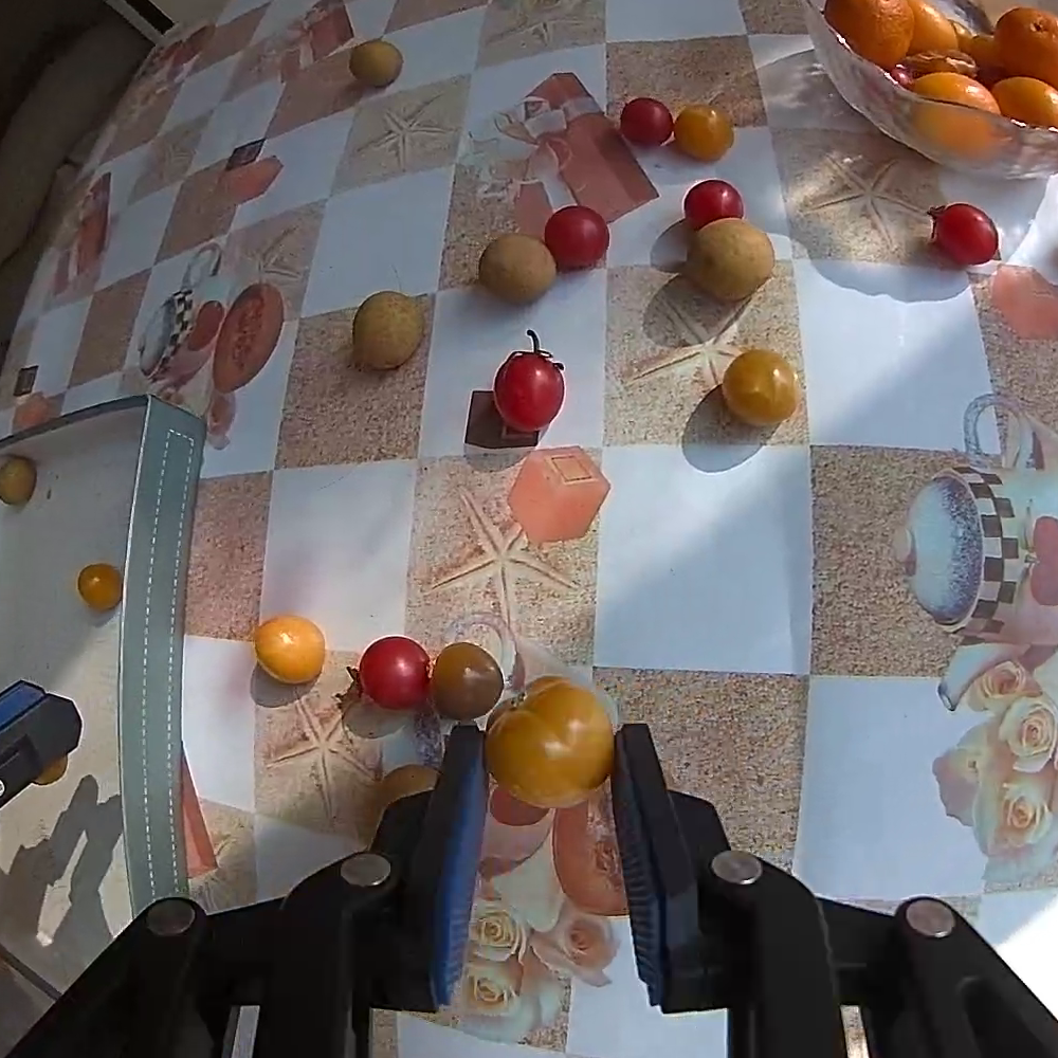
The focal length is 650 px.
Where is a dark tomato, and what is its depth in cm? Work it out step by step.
Location: (467, 679)
Edge pixels: (430, 682), (504, 682)
Apparent size = 504 - 430 = 74 px
Actual size ≈ 2.1 cm
Depth = focal length * actual size / apparent size = 650 * 2.1 / 74 = 18.4 cm
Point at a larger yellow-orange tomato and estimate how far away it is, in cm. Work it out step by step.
Location: (550, 741)
Edge pixels: (501, 786), (605, 708)
Apparent size = sqrt((605 - 501)^2 + (786 - 708)^2) = 130 px
Actual size ≈ 2.4 cm
Depth = focal length * actual size / apparent size = 650 * 2.4 / 130 = 12.0 cm
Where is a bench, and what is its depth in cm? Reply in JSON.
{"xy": [699, 559], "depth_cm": 18.3}
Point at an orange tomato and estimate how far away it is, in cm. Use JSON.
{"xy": [289, 649], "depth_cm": 19.9}
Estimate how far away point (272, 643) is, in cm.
19.9
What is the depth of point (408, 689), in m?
0.19
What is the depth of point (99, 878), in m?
0.24
